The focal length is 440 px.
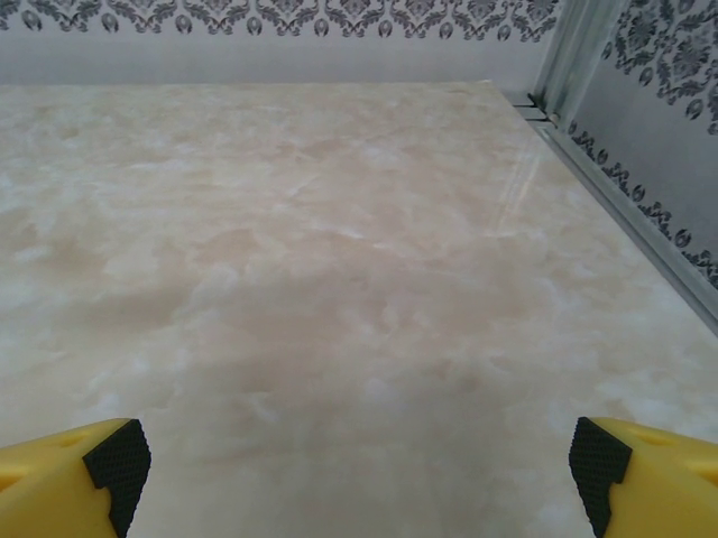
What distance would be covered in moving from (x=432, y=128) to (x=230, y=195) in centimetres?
18.4

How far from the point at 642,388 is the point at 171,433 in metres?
0.215

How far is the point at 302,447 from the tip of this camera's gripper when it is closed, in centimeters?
9.4

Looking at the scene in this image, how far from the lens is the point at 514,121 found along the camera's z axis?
0.396m

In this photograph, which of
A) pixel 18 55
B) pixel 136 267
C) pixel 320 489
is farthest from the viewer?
pixel 18 55

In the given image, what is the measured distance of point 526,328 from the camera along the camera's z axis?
0.754 ft

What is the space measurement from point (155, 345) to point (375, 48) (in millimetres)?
351

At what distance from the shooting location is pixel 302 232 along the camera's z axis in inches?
10.53

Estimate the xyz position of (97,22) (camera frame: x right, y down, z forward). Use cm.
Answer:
(-22.1, -21.2, 36.8)

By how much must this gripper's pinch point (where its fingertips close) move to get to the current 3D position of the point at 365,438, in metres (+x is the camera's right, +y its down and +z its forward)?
(0.002, 0.033, 0.089)

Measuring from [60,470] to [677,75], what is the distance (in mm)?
450

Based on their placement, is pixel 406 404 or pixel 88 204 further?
pixel 88 204

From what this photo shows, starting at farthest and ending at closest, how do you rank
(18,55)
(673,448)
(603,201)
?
(18,55) > (603,201) > (673,448)

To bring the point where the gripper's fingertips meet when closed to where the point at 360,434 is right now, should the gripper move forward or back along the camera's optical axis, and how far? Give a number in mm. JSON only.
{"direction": "forward", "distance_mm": 90}

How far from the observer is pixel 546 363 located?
0.216 metres

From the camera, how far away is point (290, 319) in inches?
8.72

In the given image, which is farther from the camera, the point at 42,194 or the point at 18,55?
the point at 18,55

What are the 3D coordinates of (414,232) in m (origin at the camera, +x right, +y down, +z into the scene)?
(0.034, -0.026, 0.276)

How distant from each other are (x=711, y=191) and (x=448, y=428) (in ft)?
0.944

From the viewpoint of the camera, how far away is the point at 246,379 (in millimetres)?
197

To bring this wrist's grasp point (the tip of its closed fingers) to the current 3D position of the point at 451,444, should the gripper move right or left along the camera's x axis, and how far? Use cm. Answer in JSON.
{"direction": "right", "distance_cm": 3.8}

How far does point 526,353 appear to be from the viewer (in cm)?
21.9

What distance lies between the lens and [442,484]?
0.564 ft

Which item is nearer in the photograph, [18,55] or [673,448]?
[673,448]

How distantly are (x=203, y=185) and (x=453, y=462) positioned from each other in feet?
0.746

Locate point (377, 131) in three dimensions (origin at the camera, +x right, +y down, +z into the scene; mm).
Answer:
(15, -117, 362)

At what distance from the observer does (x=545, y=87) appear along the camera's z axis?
1.558 ft
